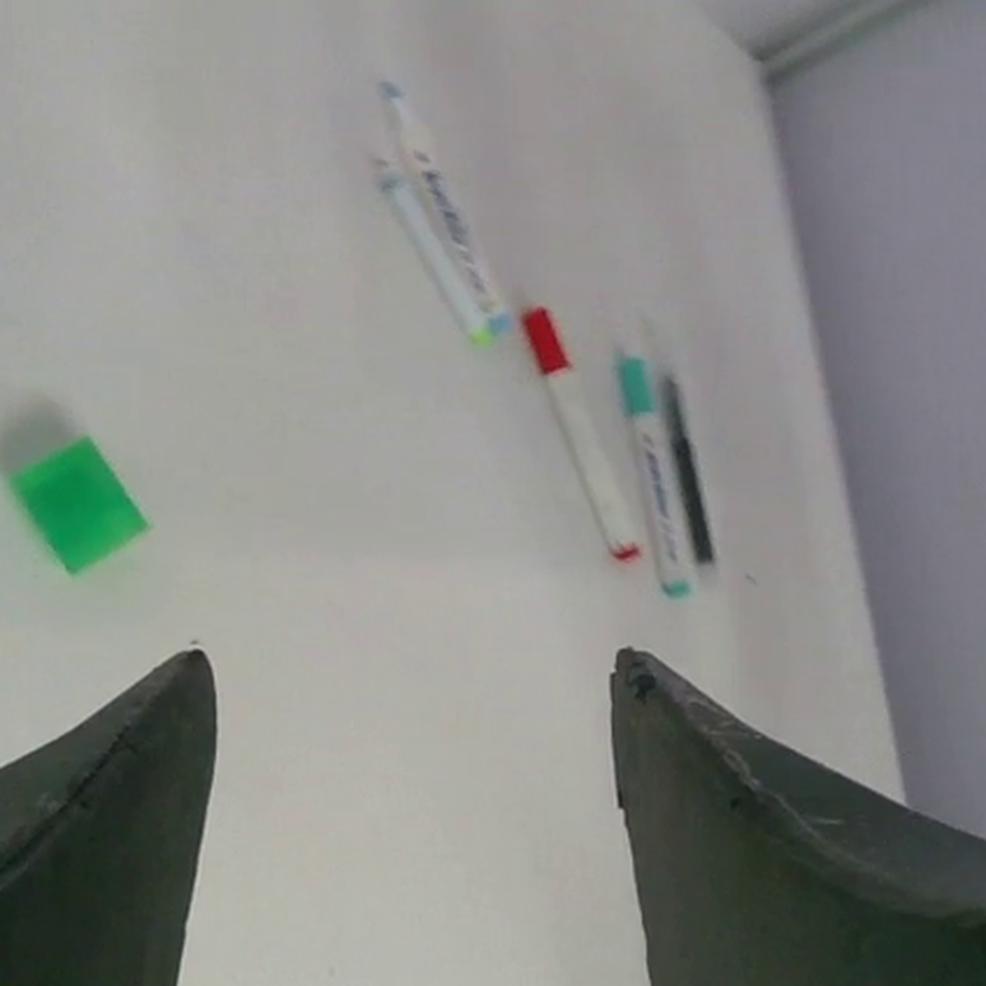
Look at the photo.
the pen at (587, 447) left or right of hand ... right
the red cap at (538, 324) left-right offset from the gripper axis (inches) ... right 2
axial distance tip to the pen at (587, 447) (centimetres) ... 25
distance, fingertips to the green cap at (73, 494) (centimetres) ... 15
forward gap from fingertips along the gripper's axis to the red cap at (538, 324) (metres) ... 0.29
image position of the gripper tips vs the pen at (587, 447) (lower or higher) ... lower
